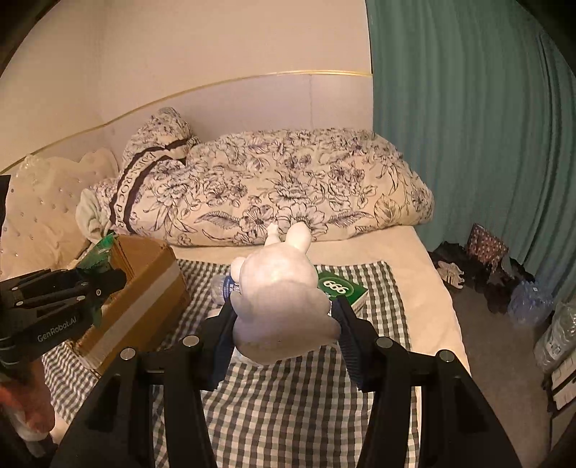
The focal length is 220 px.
Q: If you measured from the camera, would the spot at [426, 191] or the spot at [416, 297] be closer? Format: JSON
A: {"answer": "spot at [416, 297]"}
Q: Is the spot at [431, 281] more in the foreground than the spot at [217, 134]? Format: JSON
A: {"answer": true}
Q: In this picture, how far from the camera is the spot at [208, 293] (m)? Format: JSON
A: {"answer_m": 0.477}
Q: What distance is the spot at [456, 313] from the camera at (m)? Format: JSON
A: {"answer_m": 1.007}
Q: What is the true 3D distance from the spot at [153, 271] to the spot at [217, 134] (m)? Format: JSON
A: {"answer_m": 1.143}
Q: The spot at [153, 271] is how far from the camera (m)? Format: JSON
A: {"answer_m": 0.340}
